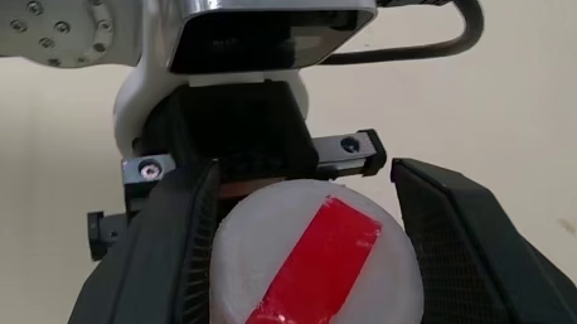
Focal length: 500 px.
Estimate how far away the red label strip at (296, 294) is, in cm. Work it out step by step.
True size ≈ 1.0 cm
Endpoints: (272, 280), (332, 316)
Size in pixels = √((332 − 272)² + (316 − 280)²) = 70 px
Depth = focal length × true size ÷ size in pixels = 500 × 1.0 ÷ 70 = 7.1 cm
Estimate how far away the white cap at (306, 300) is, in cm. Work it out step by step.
True size ≈ 3.4 cm
Endpoints: (210, 299), (422, 303)
Size in pixels = √((422 − 210)² + (303 − 299)²) = 212 px
Depth = focal length × true size ÷ size in pixels = 500 × 3.4 ÷ 212 = 8.0 cm
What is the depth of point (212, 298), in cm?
7.9
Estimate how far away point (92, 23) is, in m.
0.20
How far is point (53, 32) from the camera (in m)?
0.20
